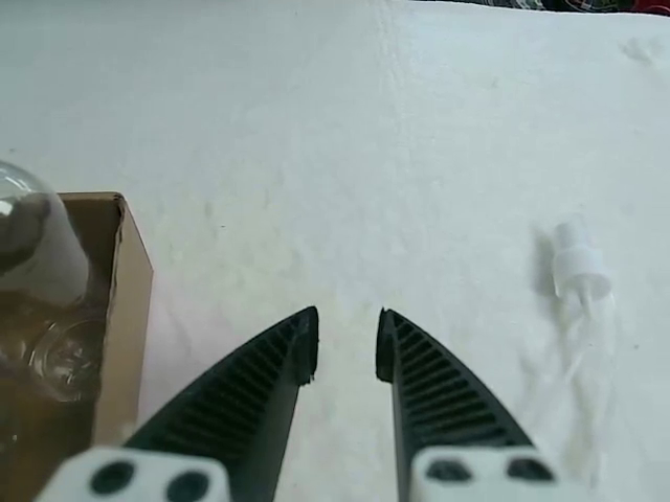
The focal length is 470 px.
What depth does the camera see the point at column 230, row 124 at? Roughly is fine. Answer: 27 centimeters
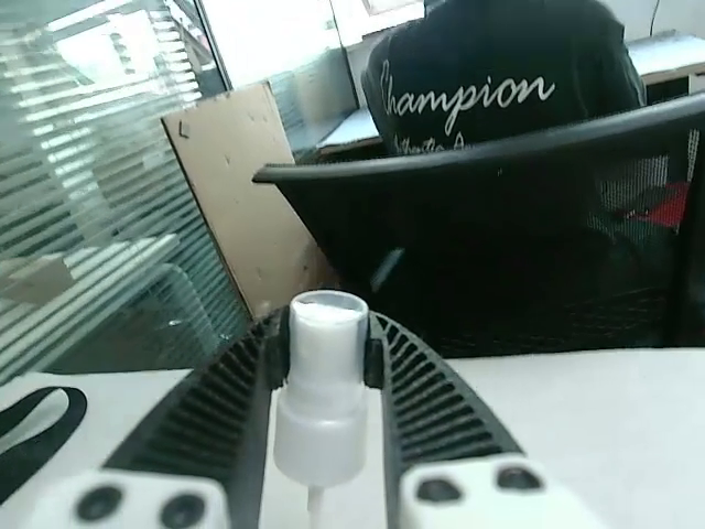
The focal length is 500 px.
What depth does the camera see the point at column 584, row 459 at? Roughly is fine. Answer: 37 centimeters
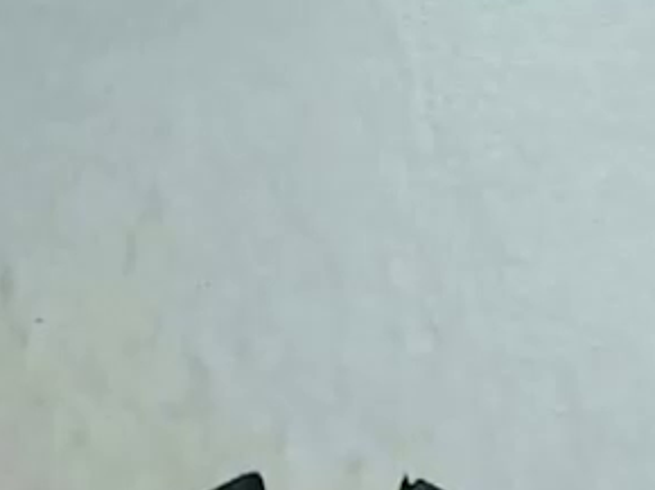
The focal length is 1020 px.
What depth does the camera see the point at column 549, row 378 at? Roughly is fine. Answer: 23 centimeters
